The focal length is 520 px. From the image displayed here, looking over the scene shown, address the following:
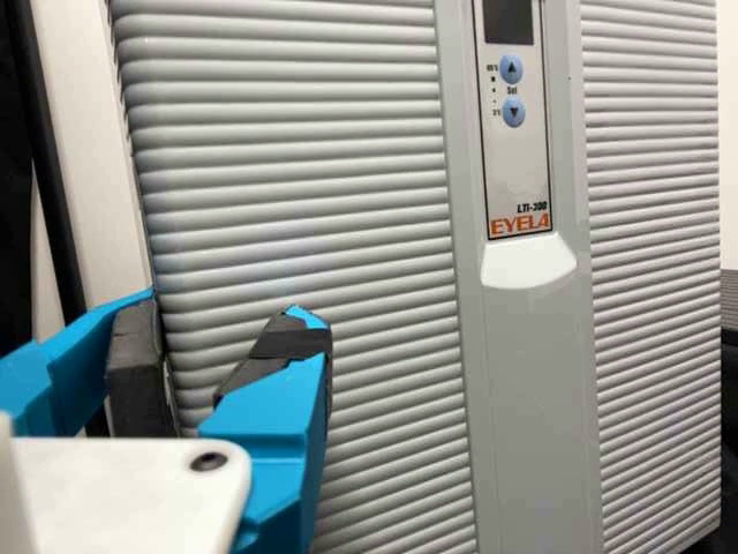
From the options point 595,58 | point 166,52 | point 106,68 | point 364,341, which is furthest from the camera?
point 106,68

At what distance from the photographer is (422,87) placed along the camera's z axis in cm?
21.8

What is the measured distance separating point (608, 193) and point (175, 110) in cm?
21.1

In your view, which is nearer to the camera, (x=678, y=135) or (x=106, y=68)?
(x=678, y=135)

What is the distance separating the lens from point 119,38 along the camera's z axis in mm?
176

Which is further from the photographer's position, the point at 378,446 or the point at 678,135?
the point at 678,135

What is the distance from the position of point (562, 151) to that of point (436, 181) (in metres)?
0.074

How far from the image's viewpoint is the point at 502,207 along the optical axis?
242 mm

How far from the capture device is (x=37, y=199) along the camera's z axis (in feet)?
2.448

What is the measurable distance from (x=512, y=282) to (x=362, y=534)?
13.1 centimetres

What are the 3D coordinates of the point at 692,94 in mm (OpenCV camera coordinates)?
(184, -101, 293)

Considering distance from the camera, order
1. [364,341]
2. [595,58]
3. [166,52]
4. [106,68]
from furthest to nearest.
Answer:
[106,68] > [595,58] > [364,341] > [166,52]

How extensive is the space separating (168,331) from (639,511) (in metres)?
0.279

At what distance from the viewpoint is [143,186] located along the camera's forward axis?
7.19 inches

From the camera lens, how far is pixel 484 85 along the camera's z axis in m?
0.233

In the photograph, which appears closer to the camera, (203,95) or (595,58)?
(203,95)

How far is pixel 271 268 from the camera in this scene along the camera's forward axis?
0.198 metres

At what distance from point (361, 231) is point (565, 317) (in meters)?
0.119

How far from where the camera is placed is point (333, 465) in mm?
217

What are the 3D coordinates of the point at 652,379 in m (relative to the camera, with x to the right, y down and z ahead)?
(0.163, 0.060, 0.296)

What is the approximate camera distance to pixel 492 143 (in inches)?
9.35

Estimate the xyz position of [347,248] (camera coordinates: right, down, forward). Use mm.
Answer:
(-7, -10, 210)

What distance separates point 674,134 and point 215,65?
247mm
